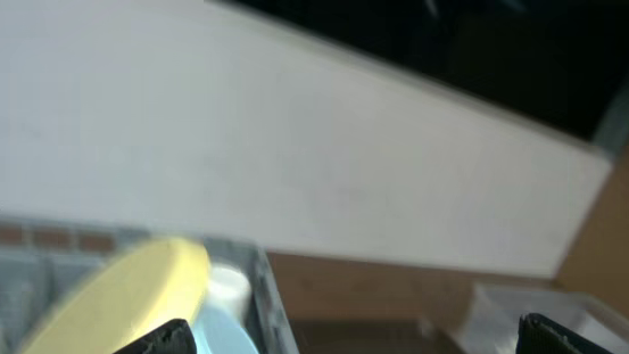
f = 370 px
Q: Identify whether the plate @ (112, 313) is left or right of the gripper in the image.
A: In this image, the plate @ (112, 313) sits on the gripper's left.
Q: gripper pushed 30 cm where it points... still short of the plate @ (112, 313)? Reply YES or NO.
A: NO
